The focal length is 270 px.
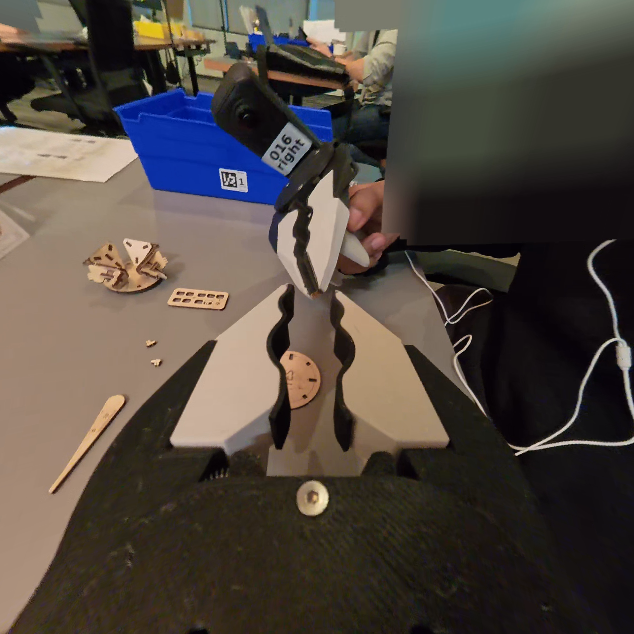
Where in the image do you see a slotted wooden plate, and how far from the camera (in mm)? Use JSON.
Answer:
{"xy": [198, 298], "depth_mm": 266}

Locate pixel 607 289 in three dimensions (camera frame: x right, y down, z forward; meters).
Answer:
(0.194, -0.018, 0.177)

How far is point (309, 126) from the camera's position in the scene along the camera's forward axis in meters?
0.489

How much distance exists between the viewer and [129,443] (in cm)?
6.3

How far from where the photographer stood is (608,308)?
17.7 centimetres

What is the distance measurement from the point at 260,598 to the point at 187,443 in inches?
1.38

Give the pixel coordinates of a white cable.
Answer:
(586,378)

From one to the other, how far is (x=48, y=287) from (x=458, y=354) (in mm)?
398

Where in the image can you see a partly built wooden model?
(125, 265)

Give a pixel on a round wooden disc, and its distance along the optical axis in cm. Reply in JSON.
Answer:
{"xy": [303, 379], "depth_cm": 21.8}

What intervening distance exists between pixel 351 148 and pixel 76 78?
1889mm

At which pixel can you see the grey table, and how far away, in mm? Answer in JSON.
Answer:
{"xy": [103, 212], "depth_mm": 361}

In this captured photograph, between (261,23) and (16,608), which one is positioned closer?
(16,608)

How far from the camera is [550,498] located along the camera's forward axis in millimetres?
173

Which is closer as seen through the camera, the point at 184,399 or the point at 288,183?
the point at 184,399

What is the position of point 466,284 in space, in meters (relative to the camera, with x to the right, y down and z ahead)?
(0.244, -0.053, 0.435)

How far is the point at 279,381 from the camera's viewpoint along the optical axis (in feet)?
0.260

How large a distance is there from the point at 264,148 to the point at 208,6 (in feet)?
23.938

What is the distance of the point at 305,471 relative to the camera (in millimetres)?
173

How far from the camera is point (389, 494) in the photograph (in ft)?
0.167

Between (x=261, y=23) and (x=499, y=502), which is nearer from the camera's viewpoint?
(x=499, y=502)

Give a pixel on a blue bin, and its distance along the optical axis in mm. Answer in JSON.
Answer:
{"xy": [192, 147], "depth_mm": 370}

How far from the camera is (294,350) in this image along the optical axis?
0.785 ft
